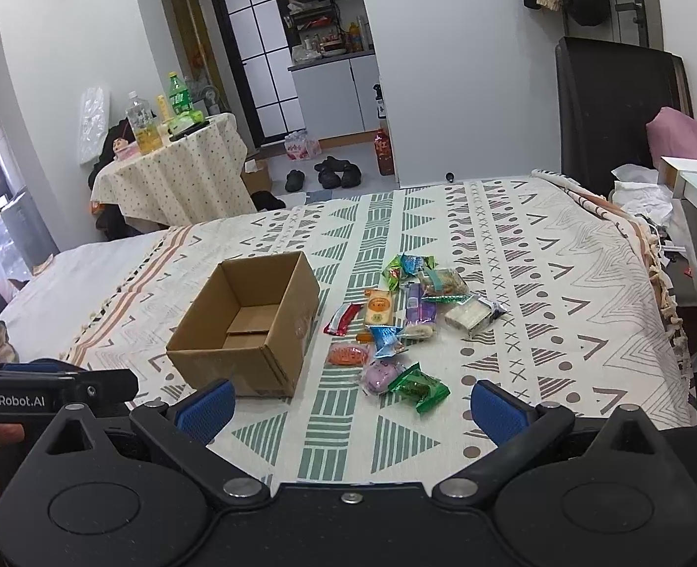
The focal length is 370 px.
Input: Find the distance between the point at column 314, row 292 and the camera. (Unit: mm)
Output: 540mm, roughly.
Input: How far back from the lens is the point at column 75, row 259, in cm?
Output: It's 109.5cm away.
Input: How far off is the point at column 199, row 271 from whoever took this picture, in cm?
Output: Estimated at 77.6cm.
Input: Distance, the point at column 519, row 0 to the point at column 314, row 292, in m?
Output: I get 1.592m.
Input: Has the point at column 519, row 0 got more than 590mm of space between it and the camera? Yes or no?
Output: Yes
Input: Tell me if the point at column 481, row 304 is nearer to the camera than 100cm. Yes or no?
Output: Yes
